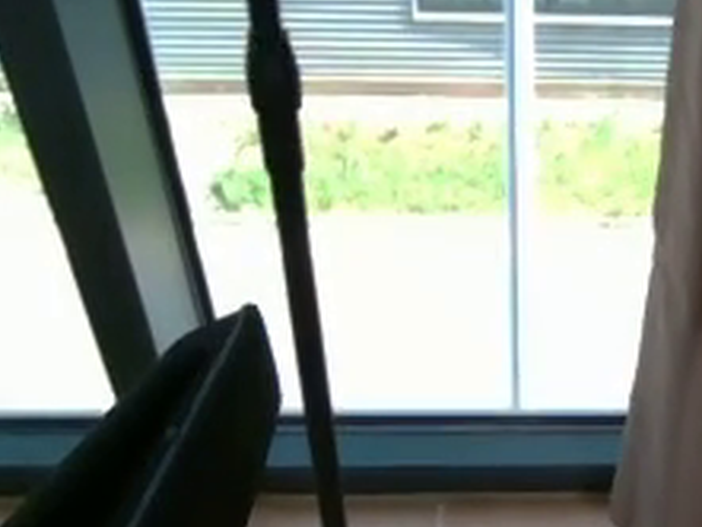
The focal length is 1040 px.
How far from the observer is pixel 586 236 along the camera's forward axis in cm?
126.9

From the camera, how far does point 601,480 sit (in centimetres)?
147.7

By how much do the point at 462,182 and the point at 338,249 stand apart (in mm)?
201

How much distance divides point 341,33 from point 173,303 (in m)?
0.45

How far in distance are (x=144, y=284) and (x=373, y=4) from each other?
18.31 inches

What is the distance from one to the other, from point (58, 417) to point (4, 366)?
0.345ft

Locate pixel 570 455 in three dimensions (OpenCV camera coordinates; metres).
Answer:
(0.321, 0.284, 1.485)

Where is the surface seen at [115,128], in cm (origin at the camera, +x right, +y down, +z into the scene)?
(-26.1, -15.1, 131.0)

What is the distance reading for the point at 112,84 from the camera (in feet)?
4.25

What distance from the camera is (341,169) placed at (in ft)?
4.34

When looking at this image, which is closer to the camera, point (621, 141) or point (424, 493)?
point (621, 141)

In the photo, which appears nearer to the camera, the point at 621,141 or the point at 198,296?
the point at 621,141

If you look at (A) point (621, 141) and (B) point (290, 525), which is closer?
(A) point (621, 141)

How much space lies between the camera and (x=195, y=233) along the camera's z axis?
1.47 m

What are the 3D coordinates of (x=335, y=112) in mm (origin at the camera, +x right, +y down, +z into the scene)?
(-12, -176, 1282)

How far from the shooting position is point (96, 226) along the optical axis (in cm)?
134.6

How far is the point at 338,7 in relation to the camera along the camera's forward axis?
120.9 centimetres

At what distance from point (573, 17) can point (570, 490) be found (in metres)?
0.74

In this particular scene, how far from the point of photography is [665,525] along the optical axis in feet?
3.94

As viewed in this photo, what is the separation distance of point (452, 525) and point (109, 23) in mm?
806

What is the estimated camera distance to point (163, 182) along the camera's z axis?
1.39m
